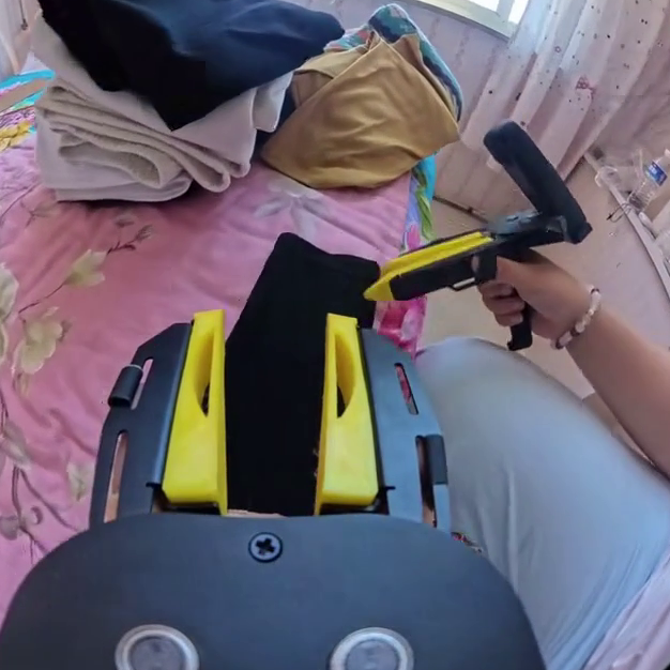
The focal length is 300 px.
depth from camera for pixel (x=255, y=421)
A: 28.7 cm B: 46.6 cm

A: 28.7 cm

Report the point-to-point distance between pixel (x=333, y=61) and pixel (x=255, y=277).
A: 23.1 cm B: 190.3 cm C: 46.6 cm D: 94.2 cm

C: 46.6 cm

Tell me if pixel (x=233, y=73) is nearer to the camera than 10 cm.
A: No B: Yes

A: No

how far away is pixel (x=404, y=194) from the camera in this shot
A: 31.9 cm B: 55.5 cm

B: 55.5 cm

